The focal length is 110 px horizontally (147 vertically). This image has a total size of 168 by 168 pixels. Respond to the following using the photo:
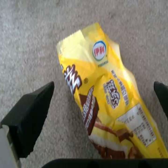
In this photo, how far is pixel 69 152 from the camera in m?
0.14

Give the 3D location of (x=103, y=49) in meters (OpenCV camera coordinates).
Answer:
(0.022, -0.029, 0.126)

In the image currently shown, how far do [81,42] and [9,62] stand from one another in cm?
10.7

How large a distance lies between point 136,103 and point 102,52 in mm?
58

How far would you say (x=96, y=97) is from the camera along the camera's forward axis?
0.380ft

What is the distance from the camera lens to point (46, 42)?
0.523 feet

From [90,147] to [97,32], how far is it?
10.2cm

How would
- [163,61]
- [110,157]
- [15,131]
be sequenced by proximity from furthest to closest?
[163,61] → [110,157] → [15,131]

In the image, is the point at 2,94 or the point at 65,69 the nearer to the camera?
the point at 65,69

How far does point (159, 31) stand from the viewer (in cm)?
14.6

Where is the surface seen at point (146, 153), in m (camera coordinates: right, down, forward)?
(0.064, 0.053, 0.110)

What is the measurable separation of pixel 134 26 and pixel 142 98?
75 millimetres

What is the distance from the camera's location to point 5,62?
0.16m

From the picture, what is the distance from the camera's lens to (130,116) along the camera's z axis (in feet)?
0.40

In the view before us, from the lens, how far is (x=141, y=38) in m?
0.15

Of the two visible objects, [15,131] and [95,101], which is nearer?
[15,131]

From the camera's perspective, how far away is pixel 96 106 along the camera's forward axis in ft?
0.37

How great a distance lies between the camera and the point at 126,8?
15.3 centimetres

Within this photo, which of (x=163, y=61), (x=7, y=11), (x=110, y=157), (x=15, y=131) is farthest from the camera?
(x=7, y=11)

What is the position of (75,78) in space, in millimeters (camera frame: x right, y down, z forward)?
(-8, -4, 110)

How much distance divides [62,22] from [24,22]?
0.05 meters

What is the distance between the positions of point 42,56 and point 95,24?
0.256 feet
